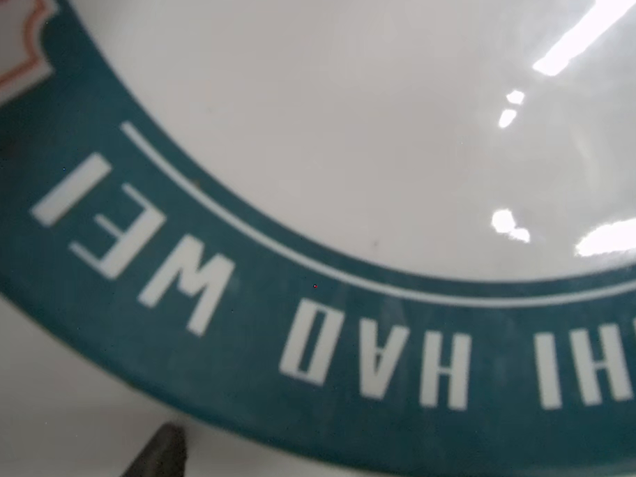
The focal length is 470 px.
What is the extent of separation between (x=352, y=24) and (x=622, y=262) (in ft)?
0.185

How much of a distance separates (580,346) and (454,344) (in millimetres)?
20

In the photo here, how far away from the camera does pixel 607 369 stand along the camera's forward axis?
0.077 metres

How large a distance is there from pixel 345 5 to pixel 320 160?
0.068 feet

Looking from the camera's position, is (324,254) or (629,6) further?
(324,254)

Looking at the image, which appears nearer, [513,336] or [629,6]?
[629,6]

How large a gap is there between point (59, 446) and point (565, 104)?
10.9 centimetres

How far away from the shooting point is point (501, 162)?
70 mm

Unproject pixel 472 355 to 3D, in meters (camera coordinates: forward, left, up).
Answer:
(0.080, -0.025, -0.017)

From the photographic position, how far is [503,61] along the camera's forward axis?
62 millimetres

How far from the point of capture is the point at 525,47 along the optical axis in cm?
6.1

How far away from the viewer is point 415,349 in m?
0.080

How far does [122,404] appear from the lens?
95 mm

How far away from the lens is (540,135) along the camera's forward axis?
6.8 cm

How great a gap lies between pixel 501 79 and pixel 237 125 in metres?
0.038

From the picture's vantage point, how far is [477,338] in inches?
3.16

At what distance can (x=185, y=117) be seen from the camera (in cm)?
6.7

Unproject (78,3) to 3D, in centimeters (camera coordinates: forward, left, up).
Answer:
(5.9, 3.2, 2.9)

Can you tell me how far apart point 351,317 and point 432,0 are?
4.7 cm

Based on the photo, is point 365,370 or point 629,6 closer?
point 629,6

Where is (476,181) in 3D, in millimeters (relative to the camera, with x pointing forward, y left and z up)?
(72, -24, 8)
